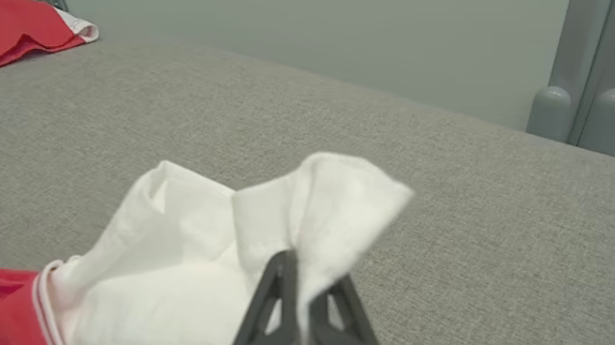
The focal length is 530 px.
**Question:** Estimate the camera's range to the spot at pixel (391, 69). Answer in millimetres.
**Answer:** Roughly 705 millimetres

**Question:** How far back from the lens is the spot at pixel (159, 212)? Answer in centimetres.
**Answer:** Roughly 13.9 centimetres

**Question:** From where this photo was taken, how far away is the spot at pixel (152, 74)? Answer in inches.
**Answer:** Roughly 16.5 inches

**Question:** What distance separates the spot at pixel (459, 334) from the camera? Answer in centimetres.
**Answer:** Roughly 21.5 centimetres

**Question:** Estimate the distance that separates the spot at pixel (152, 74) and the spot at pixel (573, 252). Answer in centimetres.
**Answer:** Roughly 31.9 centimetres

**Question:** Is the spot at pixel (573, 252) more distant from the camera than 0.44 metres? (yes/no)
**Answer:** No

